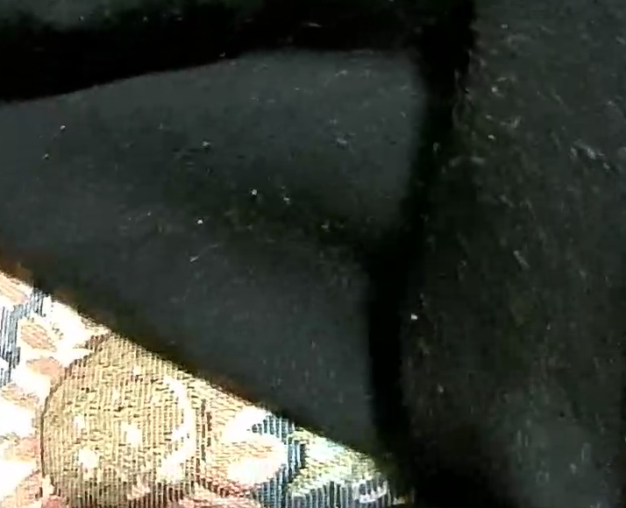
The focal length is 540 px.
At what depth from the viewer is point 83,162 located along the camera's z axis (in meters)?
0.12

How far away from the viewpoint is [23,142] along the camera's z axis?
0.393 ft

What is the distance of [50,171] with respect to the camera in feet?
0.38

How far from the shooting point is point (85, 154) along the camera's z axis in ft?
0.38

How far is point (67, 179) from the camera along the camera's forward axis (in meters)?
0.12

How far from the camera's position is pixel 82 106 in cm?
11.6
